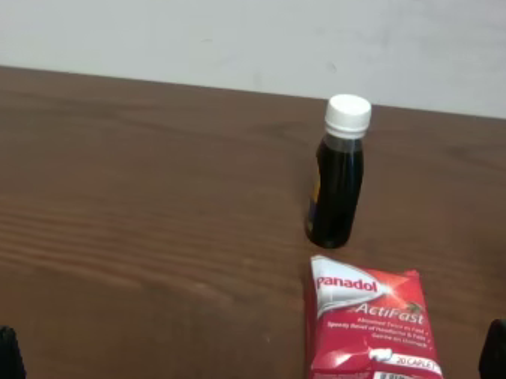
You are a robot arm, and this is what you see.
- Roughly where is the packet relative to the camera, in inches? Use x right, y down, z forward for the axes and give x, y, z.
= (2.7, 3.9, 9.8)
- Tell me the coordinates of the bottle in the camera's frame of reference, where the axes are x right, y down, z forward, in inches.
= (2.6, 0.6, 13.6)
